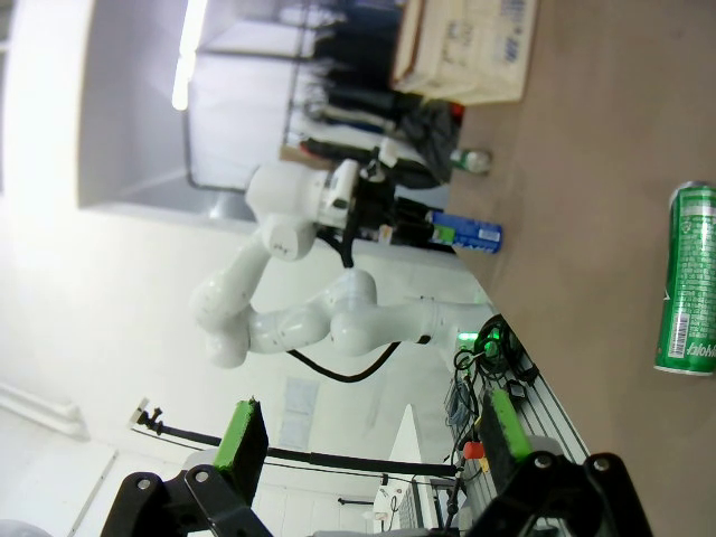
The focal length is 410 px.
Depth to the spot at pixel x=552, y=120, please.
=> around 530mm
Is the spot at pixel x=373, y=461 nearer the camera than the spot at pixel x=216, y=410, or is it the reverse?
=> the spot at pixel x=373, y=461
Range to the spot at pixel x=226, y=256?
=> around 1660mm
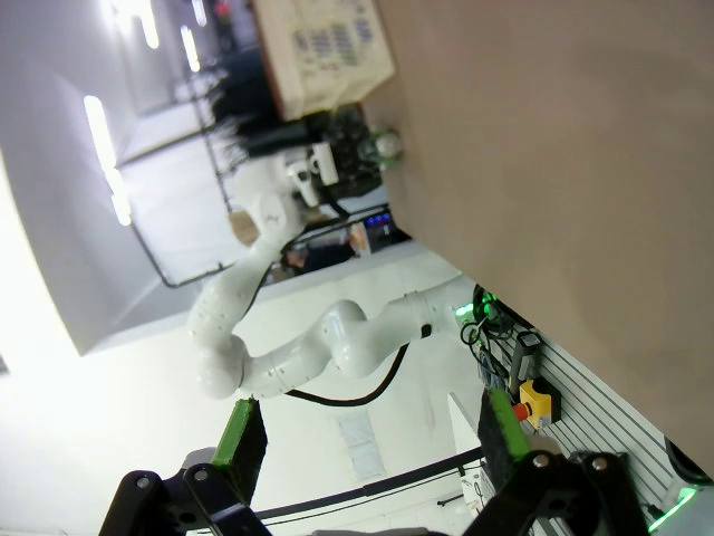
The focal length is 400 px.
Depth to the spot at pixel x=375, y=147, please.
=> around 795mm
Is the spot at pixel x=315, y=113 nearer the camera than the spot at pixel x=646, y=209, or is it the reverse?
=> the spot at pixel x=646, y=209
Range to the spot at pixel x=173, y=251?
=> around 2024mm
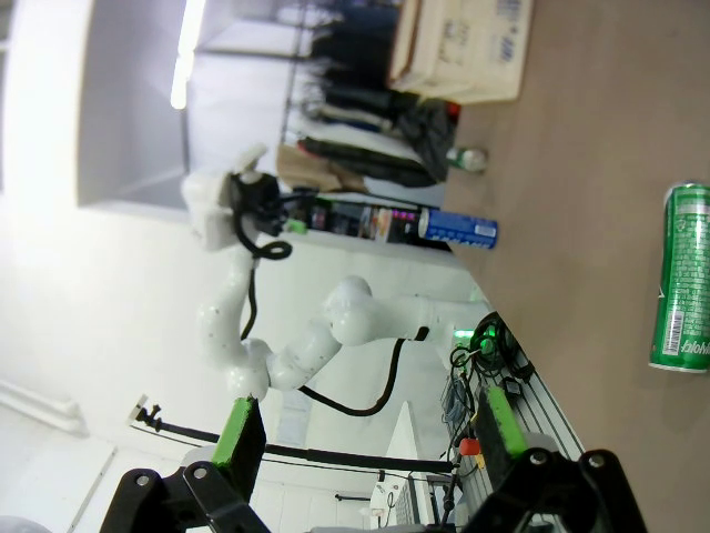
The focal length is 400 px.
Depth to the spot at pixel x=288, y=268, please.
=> around 1660mm
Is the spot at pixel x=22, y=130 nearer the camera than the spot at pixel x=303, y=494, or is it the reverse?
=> the spot at pixel x=22, y=130
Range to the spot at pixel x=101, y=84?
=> around 1631mm
